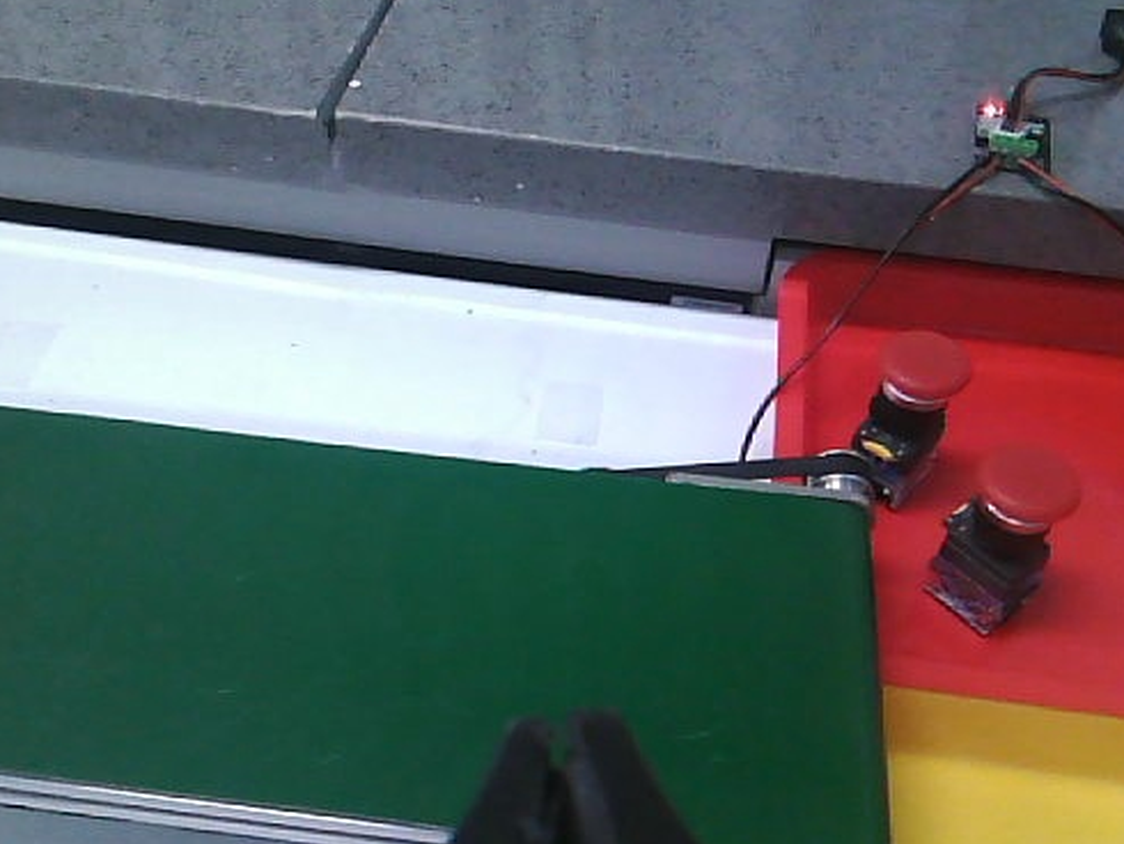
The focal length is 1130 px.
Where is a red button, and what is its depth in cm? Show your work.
Pixel: (1028, 482)
Edges: (978, 488), (1079, 488)
Span in the image = 1079 − 978 = 101 px
Physical span ≈ 3.6 cm
Distance from the camera = focal length × physical span / span in the image = 1130 × 3.6 / 101 = 40.3 cm
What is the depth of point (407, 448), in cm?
53.1
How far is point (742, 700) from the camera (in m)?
0.37
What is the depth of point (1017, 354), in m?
0.58
